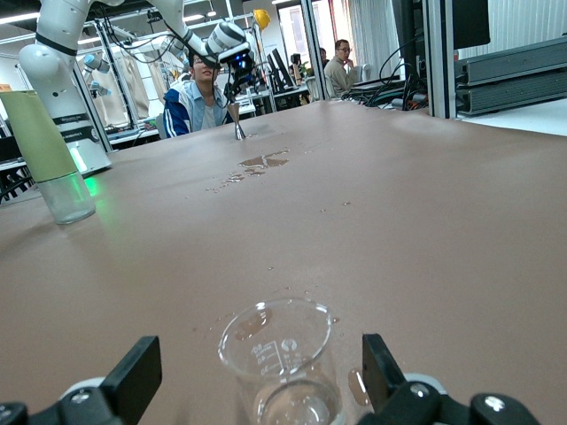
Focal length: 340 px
What side-to-side motion aligns the claw with the cup located at (275, 344)? Answer in m. Tell me briefly. -> Looks like 0.004 meters right.
How far do you have to raise or lower the gripper, in its own frame, to point straight at the cup located at (275, 344)? Answer in m. Tell me briefly. -> Should be 0.035 meters down.
Along the approach direction, how far must the gripper still advance to reach the cup located at (275, 344)? Answer in m. Tell me briefly. -> Approx. 0.061 meters.
